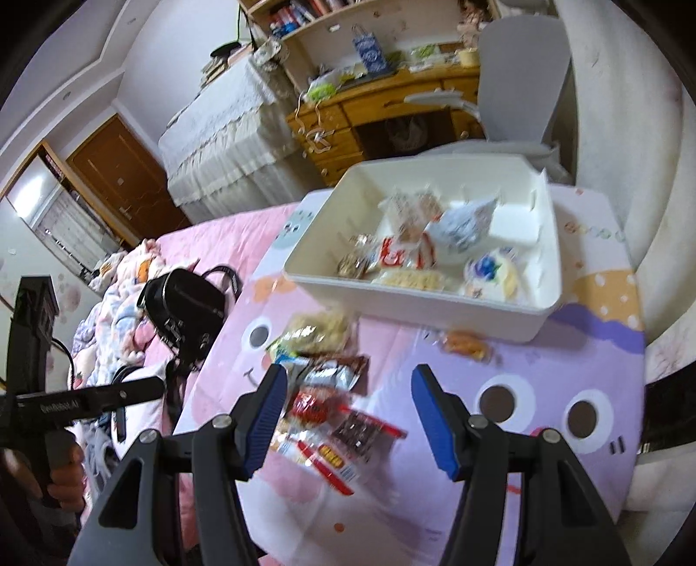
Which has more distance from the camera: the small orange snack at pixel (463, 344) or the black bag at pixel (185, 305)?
The black bag.
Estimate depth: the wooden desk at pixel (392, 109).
967 mm.
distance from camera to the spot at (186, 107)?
1398 mm.
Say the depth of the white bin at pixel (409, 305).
265 mm.
